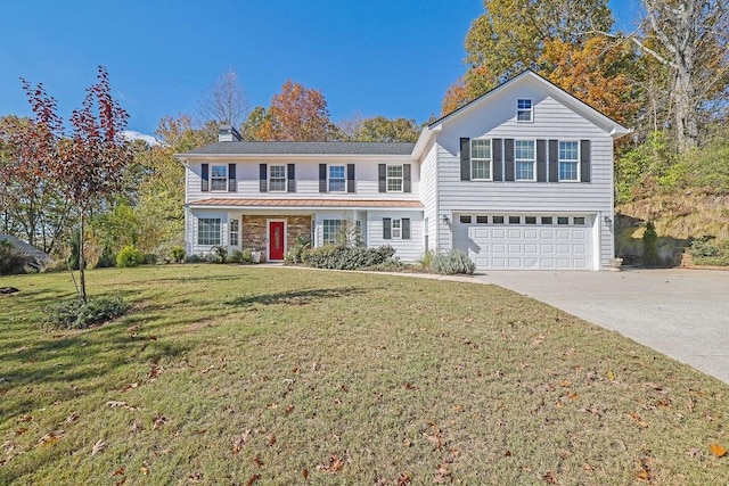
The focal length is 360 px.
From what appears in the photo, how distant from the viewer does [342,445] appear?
2791 mm

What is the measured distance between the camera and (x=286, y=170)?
17.8 m

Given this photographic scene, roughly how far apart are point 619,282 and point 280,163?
1454 centimetres

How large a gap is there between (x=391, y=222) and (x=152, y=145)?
2123 centimetres

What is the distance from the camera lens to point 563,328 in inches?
208

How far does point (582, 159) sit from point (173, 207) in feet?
72.3

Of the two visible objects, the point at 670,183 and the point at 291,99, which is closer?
the point at 670,183

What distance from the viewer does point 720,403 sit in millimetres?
3240

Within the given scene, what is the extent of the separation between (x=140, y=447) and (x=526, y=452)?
2.96 meters

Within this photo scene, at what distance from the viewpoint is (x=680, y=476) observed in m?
2.45

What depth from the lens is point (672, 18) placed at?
19.0m

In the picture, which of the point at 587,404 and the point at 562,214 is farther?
the point at 562,214

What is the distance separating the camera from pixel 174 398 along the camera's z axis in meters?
3.39

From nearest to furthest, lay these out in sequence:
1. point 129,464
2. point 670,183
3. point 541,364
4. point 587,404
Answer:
point 129,464 → point 587,404 → point 541,364 → point 670,183

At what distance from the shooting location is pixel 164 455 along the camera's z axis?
2.70 metres

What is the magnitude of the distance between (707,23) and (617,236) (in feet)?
41.8

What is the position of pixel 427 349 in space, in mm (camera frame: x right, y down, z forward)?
(768, 1301, 4367)

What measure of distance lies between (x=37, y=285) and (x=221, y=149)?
10645 mm

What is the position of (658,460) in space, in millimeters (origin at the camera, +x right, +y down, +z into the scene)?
(2132, 1575, 2602)

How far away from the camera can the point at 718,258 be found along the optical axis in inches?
533

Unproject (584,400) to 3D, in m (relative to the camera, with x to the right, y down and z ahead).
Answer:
(2.05, 1.46, 3.34)

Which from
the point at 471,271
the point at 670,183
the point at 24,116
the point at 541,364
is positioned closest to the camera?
the point at 541,364
